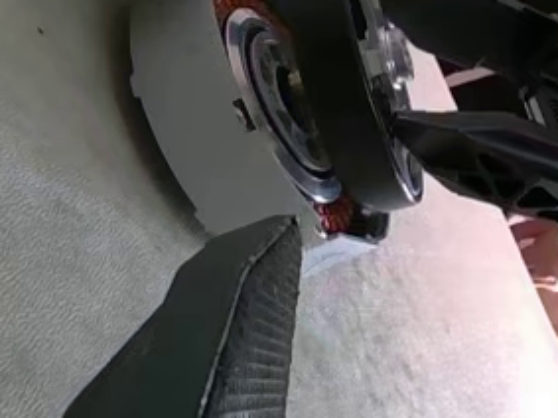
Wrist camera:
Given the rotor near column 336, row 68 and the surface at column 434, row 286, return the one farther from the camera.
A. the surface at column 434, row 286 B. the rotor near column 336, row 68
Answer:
A
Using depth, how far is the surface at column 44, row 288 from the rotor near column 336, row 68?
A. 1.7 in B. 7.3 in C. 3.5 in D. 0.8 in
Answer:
C
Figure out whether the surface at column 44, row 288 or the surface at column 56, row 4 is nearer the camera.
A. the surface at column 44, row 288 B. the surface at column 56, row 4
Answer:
A
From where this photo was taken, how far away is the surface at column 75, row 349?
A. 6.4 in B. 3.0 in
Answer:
A
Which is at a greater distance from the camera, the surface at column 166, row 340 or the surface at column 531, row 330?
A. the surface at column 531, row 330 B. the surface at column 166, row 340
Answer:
A
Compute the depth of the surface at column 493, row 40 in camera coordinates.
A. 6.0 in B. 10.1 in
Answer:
B
